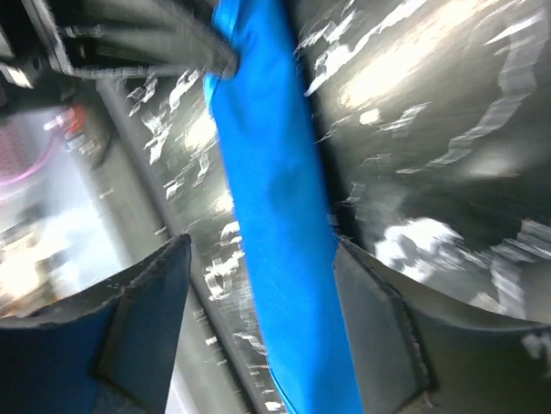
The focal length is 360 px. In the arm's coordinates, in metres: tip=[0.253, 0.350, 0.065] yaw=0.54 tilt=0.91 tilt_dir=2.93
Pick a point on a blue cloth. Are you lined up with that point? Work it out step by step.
Blue cloth: pixel (258, 108)
Where the gripper would land if lowered straight down: (312, 221)
Error right in the picture ≈ -0.032 m
Error up in the picture ≈ 0.053 m
Picture right, in the arm's axes = (cos(yaw), sin(yaw)) = (cos(0.54), sin(0.54)) = (0.858, 0.514)
Picture up, in the arm's axes = (-sin(yaw), cos(yaw)) = (-0.514, 0.858)
Move = error right × picture right + error up × picture up = -0.032 × (0.858, 0.514) + 0.053 × (-0.514, 0.858) = (-0.055, 0.029) m
Goal = tip + move = (0.253, 0.350) + (-0.055, 0.029) = (0.198, 0.379) m
Distance to move = √((-0.055)² + 0.029²) = 0.062 m
Lined up (within 0.02 m)? 0.062 ≥ 0.02, so no
